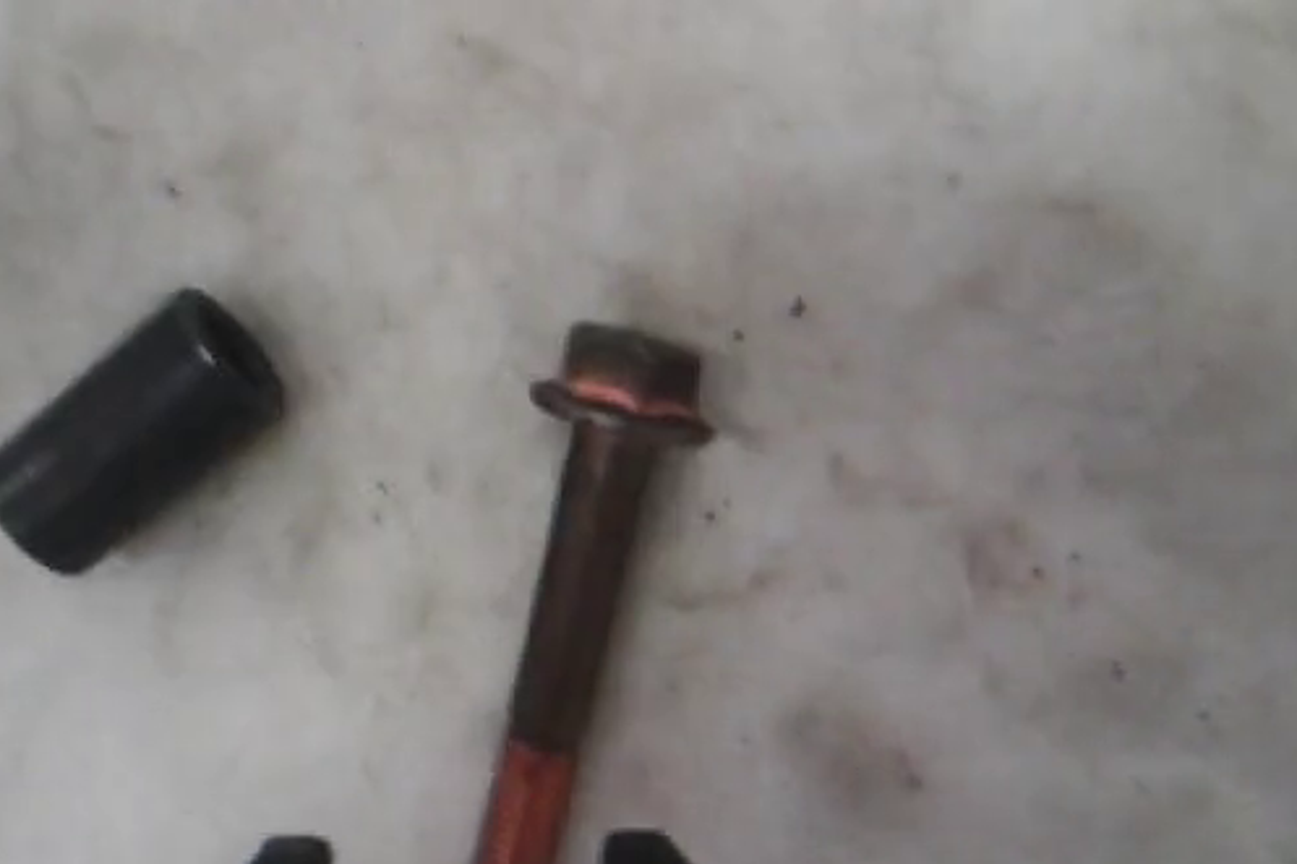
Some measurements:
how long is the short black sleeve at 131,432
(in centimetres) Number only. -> 3.7
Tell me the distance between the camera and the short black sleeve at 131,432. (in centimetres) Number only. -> 14.6
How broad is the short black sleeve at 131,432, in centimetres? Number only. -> 1.7
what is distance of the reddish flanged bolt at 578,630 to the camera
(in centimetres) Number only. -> 14.3
